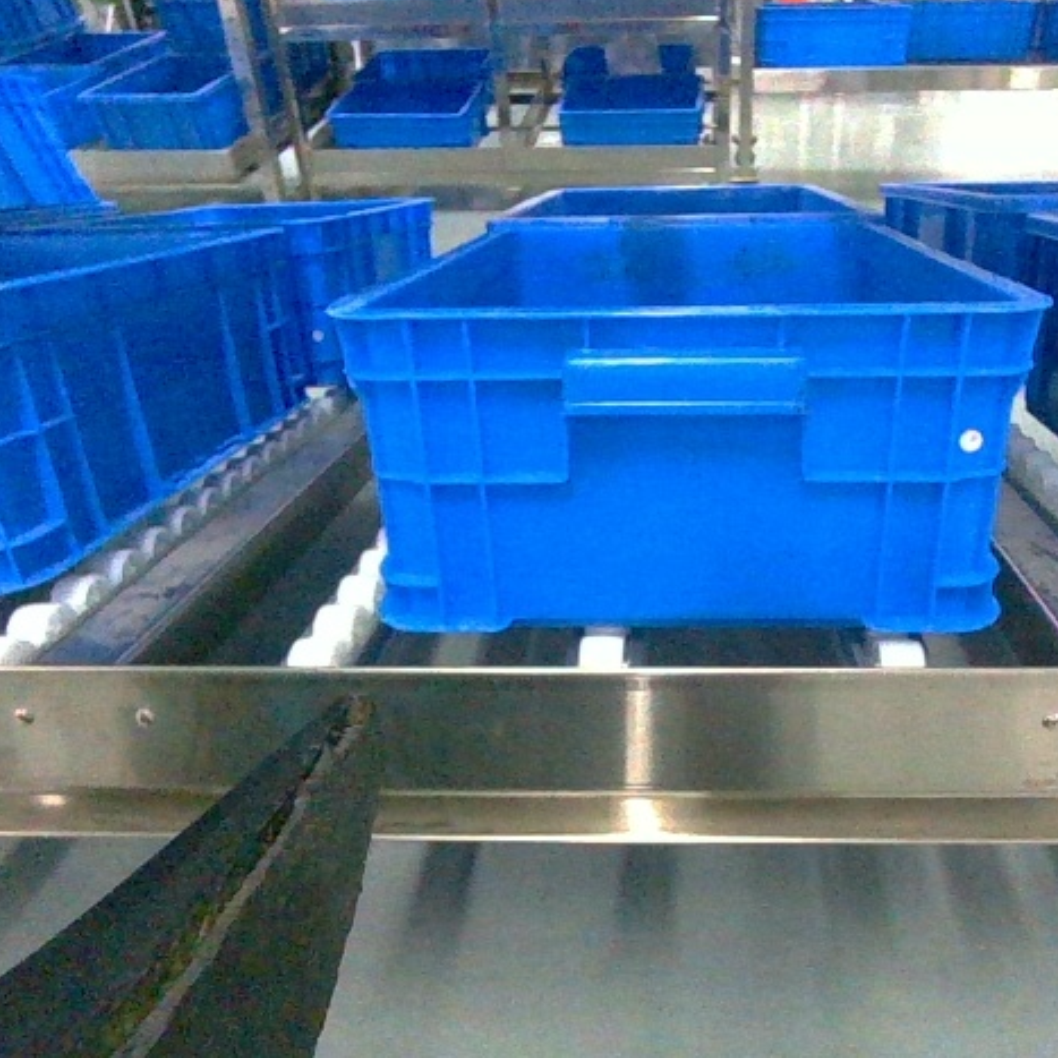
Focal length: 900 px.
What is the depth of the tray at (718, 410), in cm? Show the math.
True span ≈ 29.0 cm
Endpoints: (365, 410), (1009, 410)
Span in the image = 1009 - 365 = 644 px
Distance from the camera = focal length · true span / span in the image = 900 · 29.0 / 644 = 40.5 cm
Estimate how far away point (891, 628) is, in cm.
43.8
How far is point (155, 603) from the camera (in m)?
0.464
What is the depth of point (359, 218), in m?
0.966
